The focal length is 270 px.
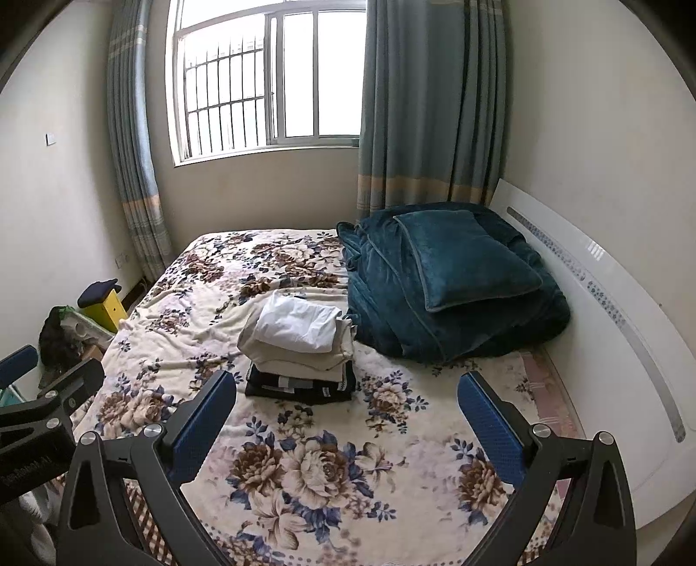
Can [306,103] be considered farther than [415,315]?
Yes

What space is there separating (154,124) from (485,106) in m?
2.23

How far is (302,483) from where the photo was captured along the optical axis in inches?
19.08

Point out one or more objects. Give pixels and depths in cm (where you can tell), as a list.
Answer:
- teal pillow (466, 257): 76.4 cm
- white headboard (609, 313)

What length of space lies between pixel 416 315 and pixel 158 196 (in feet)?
6.31

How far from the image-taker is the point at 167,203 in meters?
1.61

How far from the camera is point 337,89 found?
1488 mm

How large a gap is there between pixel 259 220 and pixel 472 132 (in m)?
1.47

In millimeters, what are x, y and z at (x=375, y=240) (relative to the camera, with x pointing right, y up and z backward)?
(115, 218, -1058)

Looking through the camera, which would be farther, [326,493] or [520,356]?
[520,356]

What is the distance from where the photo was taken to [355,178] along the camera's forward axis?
153.7 centimetres

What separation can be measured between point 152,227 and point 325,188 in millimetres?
1307

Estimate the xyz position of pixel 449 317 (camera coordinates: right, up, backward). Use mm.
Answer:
(307, -64, -764)

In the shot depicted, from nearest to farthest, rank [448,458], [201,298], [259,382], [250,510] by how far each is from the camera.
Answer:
[250,510] < [448,458] < [259,382] < [201,298]

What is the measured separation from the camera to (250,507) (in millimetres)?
420

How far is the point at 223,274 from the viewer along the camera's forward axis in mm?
1140

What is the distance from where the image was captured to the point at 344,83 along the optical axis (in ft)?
4.80

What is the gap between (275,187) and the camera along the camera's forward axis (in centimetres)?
157.7
